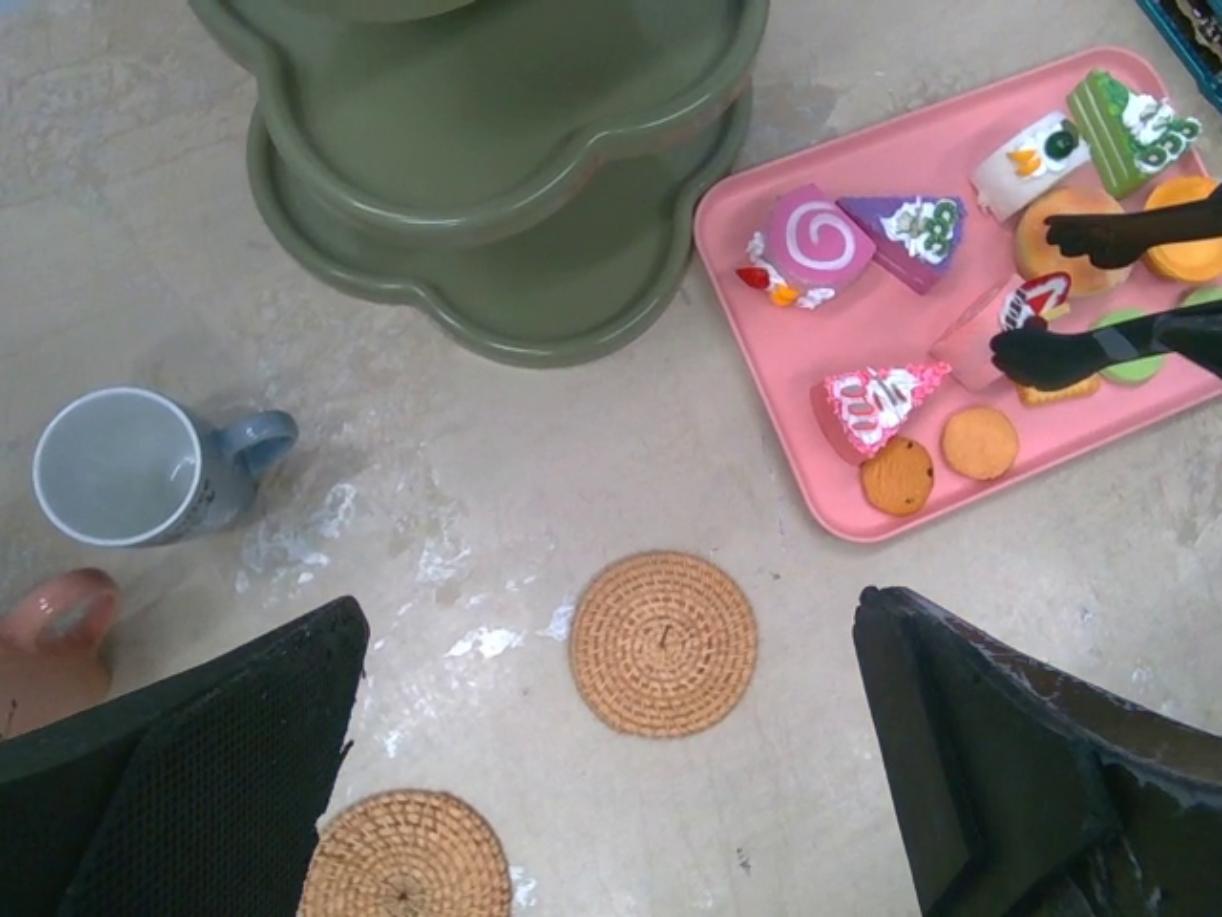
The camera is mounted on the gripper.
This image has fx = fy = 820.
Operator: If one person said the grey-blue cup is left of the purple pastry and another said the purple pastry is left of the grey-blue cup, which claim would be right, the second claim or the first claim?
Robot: The first claim
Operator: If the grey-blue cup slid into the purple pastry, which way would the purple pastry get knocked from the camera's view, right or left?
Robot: Right
